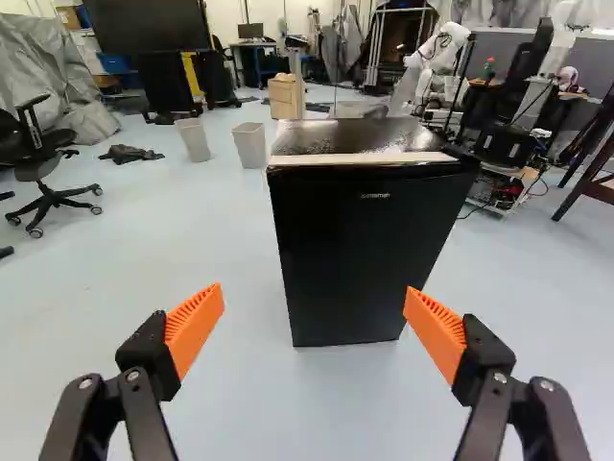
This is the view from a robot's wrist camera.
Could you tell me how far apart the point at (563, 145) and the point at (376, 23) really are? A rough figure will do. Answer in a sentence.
It's about 4.0 m.
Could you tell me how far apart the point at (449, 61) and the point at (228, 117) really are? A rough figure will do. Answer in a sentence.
It's about 3.4 m.
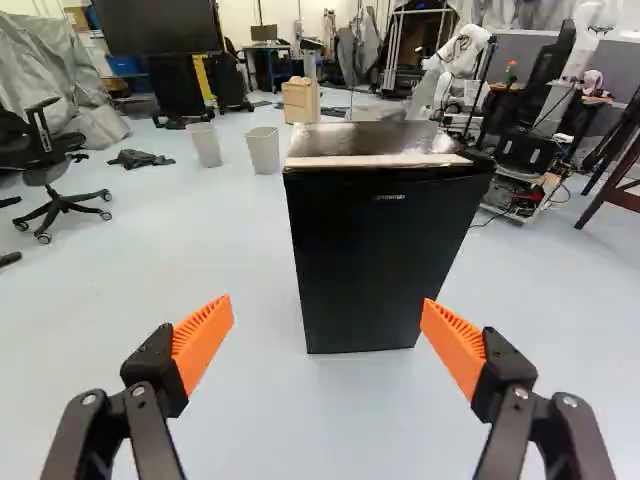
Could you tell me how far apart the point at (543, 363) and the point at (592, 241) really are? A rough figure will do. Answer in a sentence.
It's about 1.2 m.
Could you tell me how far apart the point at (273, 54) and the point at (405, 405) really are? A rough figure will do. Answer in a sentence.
It's about 7.2 m.
